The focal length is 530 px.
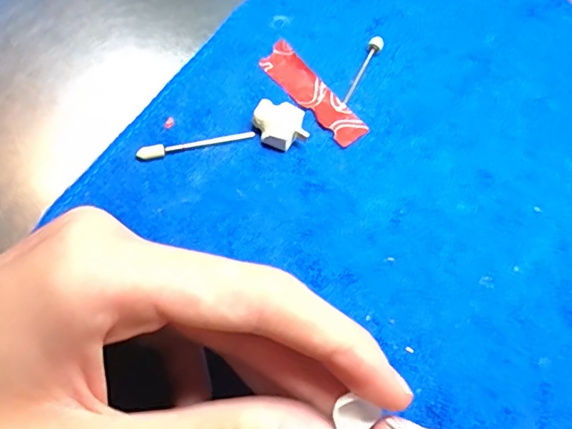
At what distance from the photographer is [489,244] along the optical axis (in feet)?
0.681

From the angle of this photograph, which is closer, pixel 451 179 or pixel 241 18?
pixel 451 179

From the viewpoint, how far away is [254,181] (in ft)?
0.705

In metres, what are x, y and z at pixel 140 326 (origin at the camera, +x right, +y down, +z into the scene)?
(-0.034, 0.026, 0.125)

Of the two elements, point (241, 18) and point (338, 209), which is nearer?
point (338, 209)

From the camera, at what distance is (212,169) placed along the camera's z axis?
0.710 ft

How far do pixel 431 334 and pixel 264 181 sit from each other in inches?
3.39

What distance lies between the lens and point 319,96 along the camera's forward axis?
235 millimetres

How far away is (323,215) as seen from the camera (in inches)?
8.25

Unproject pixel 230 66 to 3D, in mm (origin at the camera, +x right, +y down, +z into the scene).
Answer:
(-25, -67, 243)

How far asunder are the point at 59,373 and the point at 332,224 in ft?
0.383

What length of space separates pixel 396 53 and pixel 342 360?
0.552 feet

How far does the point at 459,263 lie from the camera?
0.203 meters

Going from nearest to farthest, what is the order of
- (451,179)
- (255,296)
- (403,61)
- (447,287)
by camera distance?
(255,296)
(447,287)
(451,179)
(403,61)

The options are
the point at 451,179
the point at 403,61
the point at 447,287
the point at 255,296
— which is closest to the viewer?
the point at 255,296

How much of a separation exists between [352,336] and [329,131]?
11.3cm

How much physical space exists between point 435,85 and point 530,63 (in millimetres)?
53

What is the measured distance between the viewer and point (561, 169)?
0.746ft

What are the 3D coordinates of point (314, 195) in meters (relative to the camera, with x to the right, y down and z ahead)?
(0.011, -0.008, 0.214)

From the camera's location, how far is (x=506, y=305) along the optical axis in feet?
0.645

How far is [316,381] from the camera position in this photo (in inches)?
5.84

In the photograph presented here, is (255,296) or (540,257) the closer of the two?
(255,296)

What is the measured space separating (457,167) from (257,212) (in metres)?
0.087
